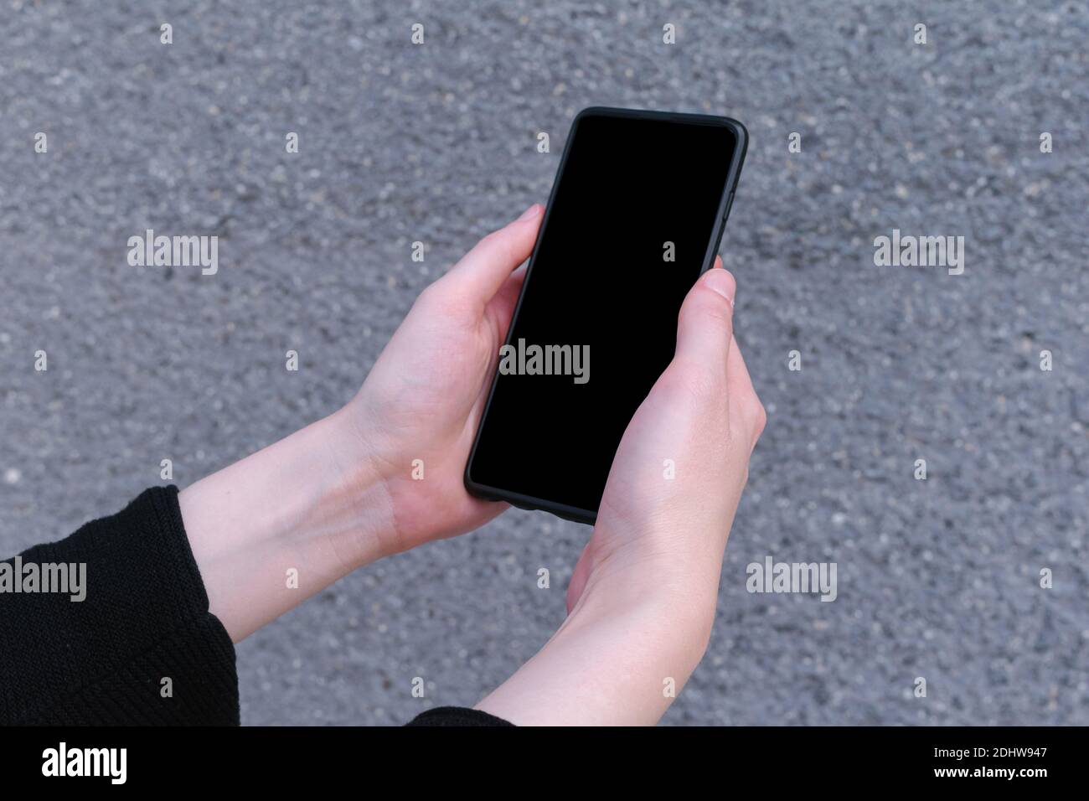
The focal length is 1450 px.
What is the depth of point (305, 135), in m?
0.705
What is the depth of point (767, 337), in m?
0.676
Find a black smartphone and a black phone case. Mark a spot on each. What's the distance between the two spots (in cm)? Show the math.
Black smartphone: pixel (602, 301), depth ~ 55.5 cm
Black phone case: pixel (707, 266), depth ~ 53.9 cm
Gap across the image ~ 4.0 cm
Depth gap = 55.5 - 53.9 = 1.6 cm
Total distance = sqrt(gap across the image**2 + depth gap**2) = sqrt(4.0**2 + 1.6**2) = 4.3 cm
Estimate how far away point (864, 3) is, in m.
0.673
